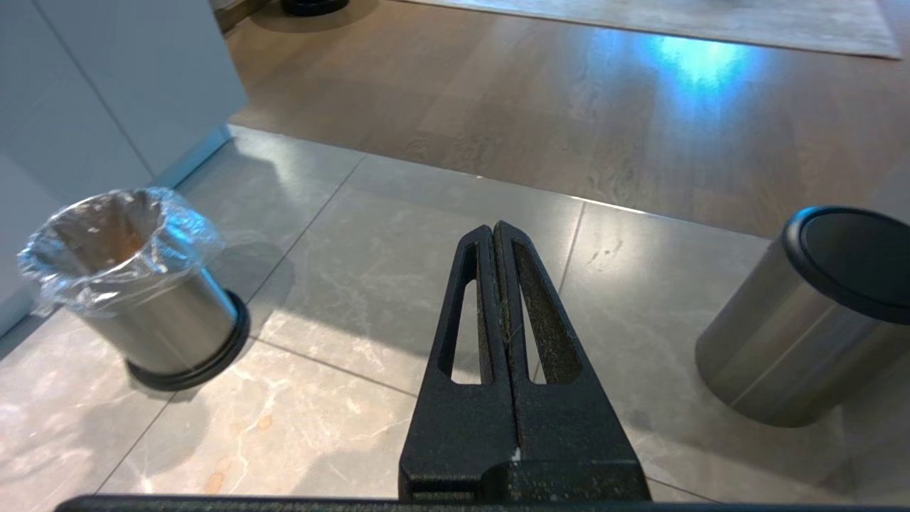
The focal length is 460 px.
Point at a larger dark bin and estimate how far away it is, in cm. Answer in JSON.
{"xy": [803, 321], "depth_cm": 59.1}
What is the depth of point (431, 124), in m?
1.27
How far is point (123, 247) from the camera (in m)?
0.76
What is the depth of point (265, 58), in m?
1.56
